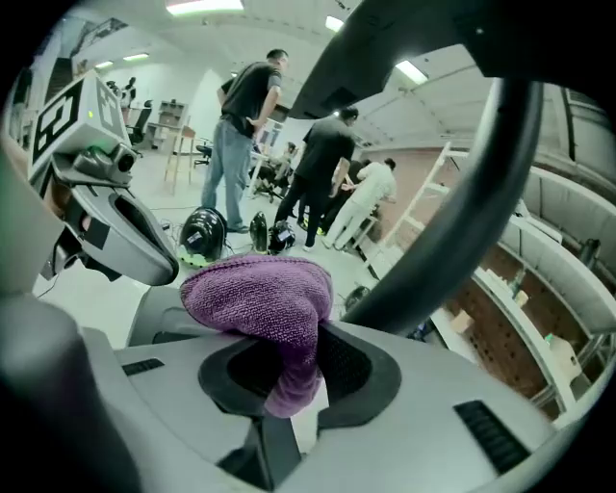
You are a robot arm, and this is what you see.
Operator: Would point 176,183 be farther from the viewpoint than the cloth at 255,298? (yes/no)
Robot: yes
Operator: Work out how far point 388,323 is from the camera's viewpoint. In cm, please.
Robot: ~9.4 cm
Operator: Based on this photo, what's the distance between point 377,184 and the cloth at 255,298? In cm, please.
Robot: ~217.9 cm
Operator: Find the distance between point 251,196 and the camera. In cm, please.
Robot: ~256.4 cm
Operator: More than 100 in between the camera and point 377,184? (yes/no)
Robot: no
